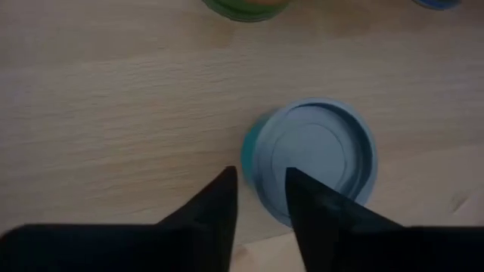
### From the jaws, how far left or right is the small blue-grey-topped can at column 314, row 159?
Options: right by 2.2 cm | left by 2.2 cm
right by 2.2 cm

